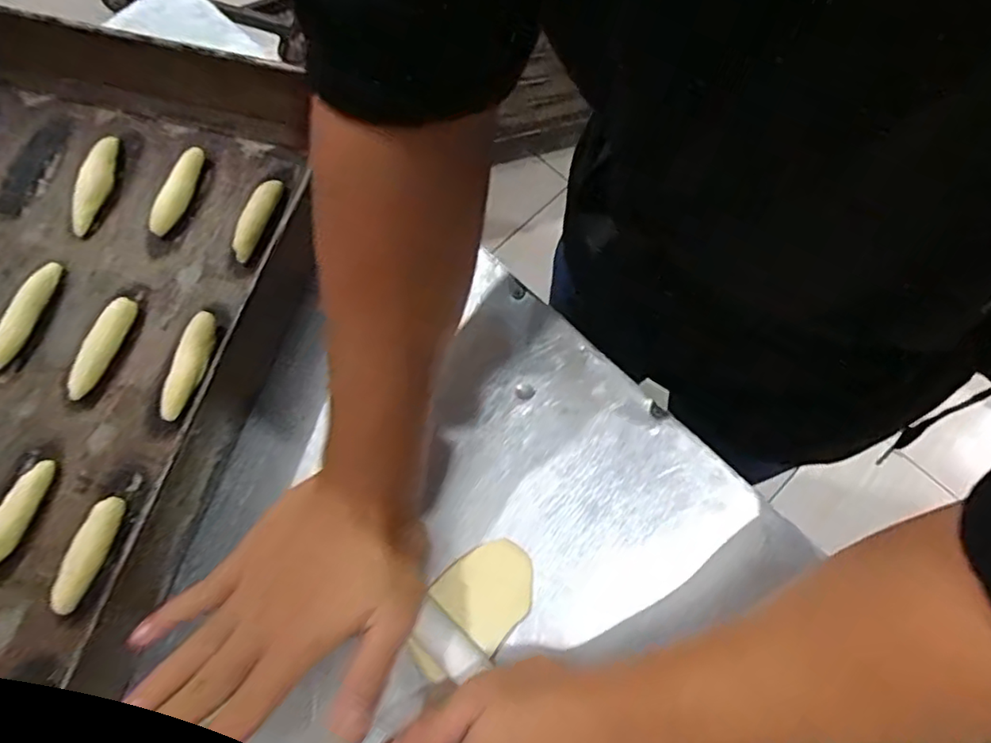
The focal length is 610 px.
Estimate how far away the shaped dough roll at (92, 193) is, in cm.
44.2
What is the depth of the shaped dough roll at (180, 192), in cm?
43.6
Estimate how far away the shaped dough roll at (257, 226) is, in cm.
42.6
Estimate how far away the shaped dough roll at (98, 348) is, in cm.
39.8
